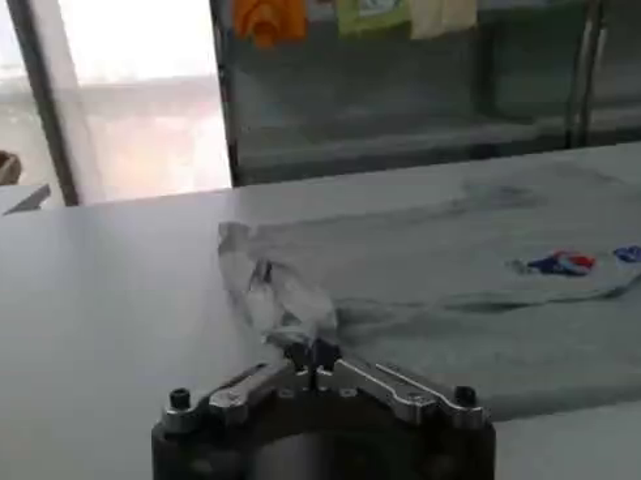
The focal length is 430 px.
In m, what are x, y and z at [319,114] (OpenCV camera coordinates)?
(-0.009, -0.458, 1.579)

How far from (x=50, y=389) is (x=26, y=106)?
5.825 ft

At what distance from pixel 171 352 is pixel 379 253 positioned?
21.1 centimetres

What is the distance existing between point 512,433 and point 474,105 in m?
1.63

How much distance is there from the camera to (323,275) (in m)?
0.37

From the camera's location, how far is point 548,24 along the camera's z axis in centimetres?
137.5

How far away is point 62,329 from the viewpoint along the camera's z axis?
0.33 metres

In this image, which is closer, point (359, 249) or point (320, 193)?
point (359, 249)

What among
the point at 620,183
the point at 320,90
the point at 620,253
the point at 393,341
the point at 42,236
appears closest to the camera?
the point at 393,341

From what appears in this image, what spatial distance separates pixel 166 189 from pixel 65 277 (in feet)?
4.75

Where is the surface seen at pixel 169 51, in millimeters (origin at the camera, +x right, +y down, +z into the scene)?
(-575, -714, 1586)

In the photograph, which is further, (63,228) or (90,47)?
(90,47)

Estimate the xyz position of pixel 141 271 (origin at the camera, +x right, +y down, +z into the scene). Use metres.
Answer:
(-0.180, 0.032, 0.417)

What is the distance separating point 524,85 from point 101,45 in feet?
4.95

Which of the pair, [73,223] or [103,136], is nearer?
[73,223]

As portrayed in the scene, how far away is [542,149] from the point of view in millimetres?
1390

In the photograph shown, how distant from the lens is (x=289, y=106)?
1545mm

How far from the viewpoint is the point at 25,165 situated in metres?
1.68

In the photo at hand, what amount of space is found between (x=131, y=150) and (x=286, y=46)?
757mm

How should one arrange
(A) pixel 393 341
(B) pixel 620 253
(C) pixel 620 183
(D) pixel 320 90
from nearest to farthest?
(A) pixel 393 341 → (B) pixel 620 253 → (C) pixel 620 183 → (D) pixel 320 90

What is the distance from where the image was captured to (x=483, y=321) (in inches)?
11.60

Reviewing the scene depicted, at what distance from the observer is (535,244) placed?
0.42 m

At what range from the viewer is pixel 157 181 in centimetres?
176.2
